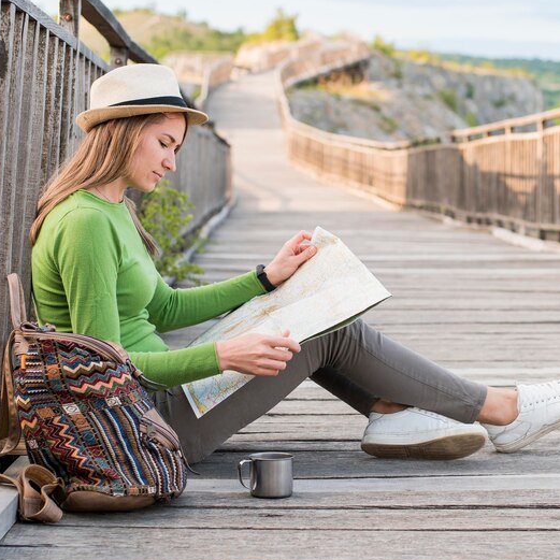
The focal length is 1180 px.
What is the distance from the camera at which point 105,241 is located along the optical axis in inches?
121

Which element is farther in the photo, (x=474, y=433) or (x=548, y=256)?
(x=548, y=256)

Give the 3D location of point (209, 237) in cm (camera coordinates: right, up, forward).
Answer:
(-77, 47, 1285)

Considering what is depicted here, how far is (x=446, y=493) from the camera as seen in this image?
10.9ft

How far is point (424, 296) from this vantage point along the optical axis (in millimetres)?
8107

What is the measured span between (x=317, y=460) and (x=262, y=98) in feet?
158

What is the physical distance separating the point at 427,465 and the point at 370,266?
645 centimetres

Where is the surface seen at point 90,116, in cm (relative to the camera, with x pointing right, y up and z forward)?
(-52, 45, 322)

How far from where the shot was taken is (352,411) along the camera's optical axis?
455 cm

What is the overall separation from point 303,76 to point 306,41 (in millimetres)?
9804

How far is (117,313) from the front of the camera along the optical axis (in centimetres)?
309

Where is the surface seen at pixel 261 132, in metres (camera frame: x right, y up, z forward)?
(-0.65, 5.25, 42.10)

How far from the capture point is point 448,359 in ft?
18.6

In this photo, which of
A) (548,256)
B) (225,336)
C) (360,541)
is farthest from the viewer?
(548,256)

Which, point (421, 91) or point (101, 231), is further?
point (421, 91)

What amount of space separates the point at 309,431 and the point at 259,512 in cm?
106

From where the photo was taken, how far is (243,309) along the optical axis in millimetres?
3709

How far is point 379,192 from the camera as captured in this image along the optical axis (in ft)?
75.1

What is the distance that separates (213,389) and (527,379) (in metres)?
2.12

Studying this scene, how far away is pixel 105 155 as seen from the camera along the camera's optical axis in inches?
129

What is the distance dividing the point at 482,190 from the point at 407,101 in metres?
46.5

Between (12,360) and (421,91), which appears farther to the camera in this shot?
(421,91)

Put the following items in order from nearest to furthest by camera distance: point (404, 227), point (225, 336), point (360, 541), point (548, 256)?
point (360, 541)
point (225, 336)
point (548, 256)
point (404, 227)
